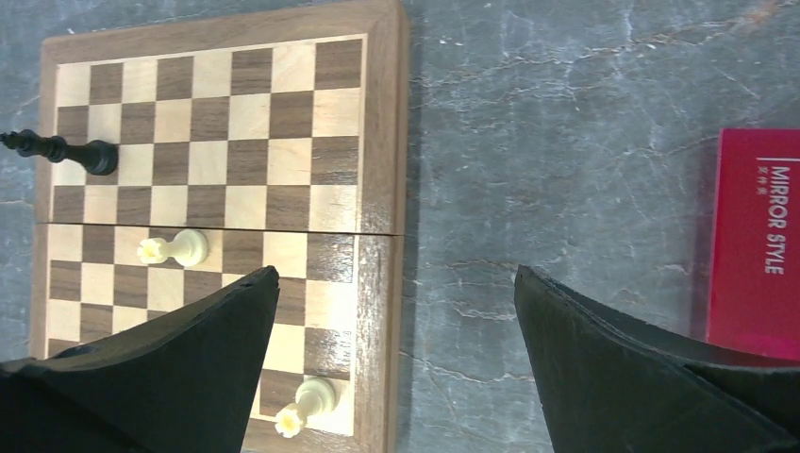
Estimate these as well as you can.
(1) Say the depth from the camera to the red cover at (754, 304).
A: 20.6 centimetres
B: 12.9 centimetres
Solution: A
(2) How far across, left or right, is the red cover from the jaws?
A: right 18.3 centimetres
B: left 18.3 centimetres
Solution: A
